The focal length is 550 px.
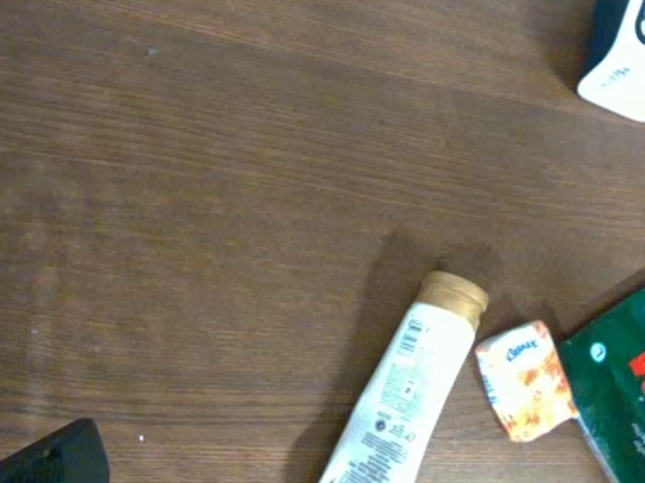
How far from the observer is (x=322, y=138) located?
410 mm

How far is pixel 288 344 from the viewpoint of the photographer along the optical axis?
0.378 meters

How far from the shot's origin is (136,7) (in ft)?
1.304

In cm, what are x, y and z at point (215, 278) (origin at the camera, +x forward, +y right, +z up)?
(37.6, -7.0, -2.4)

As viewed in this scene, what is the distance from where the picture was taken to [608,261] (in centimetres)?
44.6

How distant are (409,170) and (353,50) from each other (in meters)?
0.103

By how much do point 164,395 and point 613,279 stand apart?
362 mm

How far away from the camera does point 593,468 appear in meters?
0.410

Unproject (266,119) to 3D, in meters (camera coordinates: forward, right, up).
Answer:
(0.403, -0.039, 0.087)

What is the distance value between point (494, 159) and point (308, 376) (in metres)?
0.226

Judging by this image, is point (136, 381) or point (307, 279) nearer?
point (136, 381)

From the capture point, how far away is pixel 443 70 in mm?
443

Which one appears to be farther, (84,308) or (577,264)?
(577,264)

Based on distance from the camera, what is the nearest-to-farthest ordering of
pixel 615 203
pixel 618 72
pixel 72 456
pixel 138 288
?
pixel 72 456 → pixel 138 288 → pixel 618 72 → pixel 615 203

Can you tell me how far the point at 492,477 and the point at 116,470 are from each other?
0.839 feet

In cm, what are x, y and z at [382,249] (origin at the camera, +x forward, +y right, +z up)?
(40.4, 4.4, -0.6)

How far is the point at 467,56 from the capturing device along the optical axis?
0.451 m

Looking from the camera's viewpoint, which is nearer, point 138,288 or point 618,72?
point 138,288

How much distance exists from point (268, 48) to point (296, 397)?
25.0cm

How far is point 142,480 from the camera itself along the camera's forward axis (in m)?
0.345

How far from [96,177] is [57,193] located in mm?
25

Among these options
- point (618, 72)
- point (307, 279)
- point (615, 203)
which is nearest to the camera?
point (307, 279)

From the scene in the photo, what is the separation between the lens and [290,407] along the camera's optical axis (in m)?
0.371
